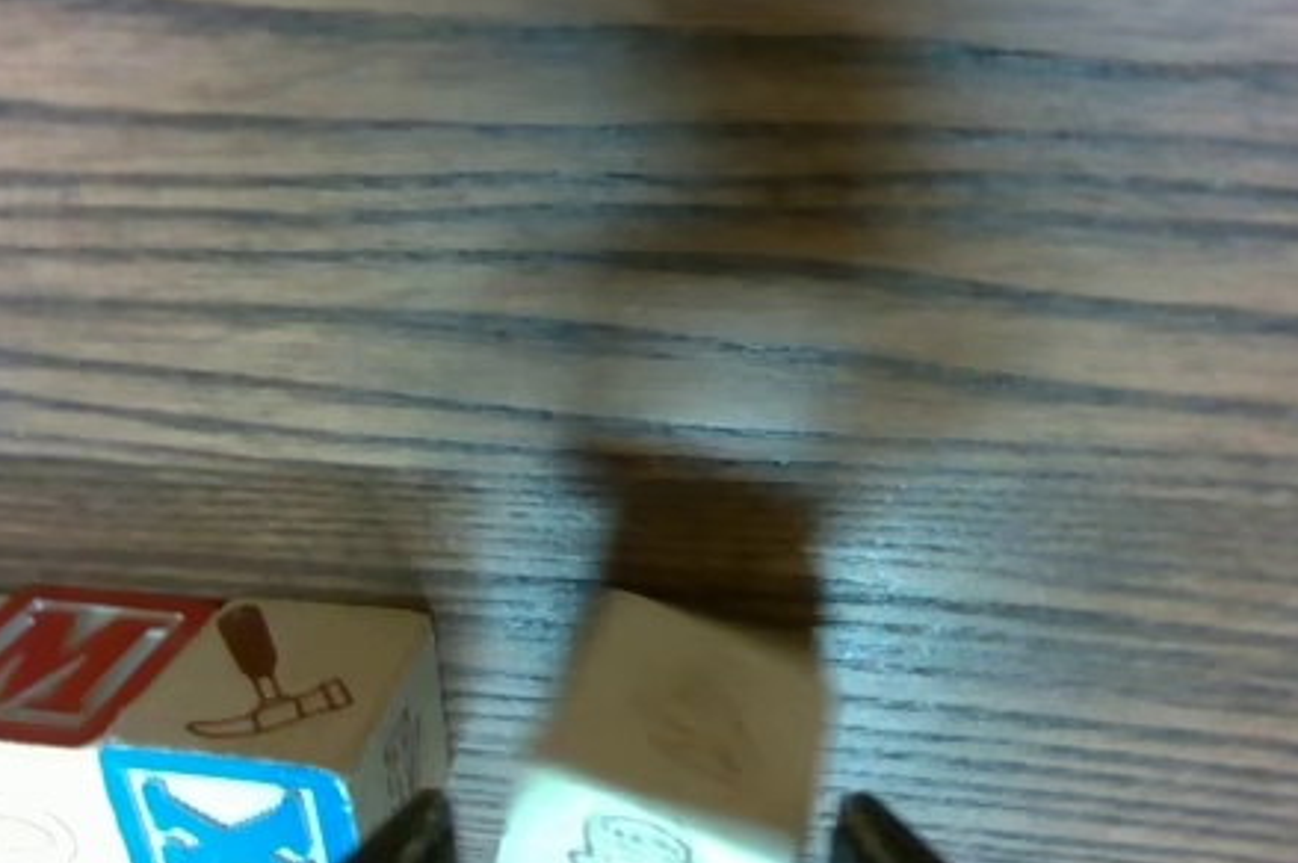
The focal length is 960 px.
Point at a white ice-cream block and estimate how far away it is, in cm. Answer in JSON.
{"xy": [657, 826], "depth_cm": 9.4}
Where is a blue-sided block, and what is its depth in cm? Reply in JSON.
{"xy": [238, 823], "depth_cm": 10.8}
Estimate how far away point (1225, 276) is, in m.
0.10
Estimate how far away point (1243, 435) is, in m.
0.10
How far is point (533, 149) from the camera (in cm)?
9.9
